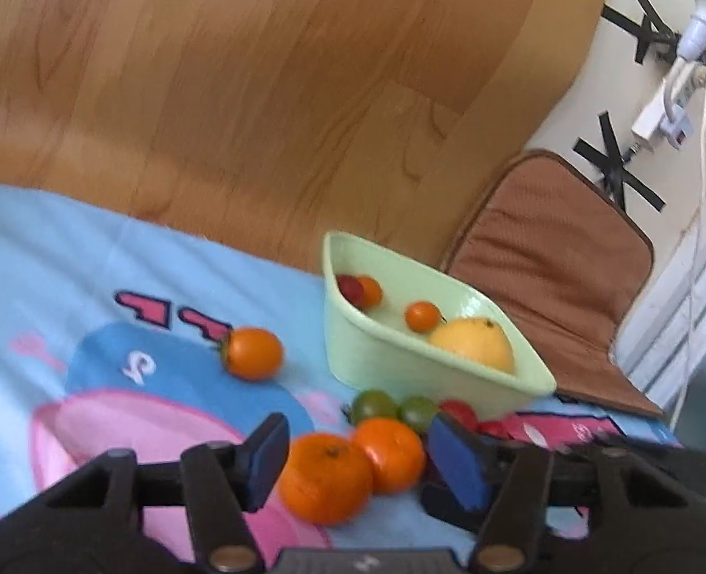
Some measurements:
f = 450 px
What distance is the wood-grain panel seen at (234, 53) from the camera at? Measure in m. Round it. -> 0.36 m
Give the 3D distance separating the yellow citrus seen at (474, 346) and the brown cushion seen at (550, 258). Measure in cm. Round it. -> 31 cm
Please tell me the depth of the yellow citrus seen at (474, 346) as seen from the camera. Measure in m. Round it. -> 0.30 m
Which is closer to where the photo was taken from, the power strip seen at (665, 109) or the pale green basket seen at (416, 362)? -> The pale green basket
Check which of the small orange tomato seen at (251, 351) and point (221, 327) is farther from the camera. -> Point (221, 327)
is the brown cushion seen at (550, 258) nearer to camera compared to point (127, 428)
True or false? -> False
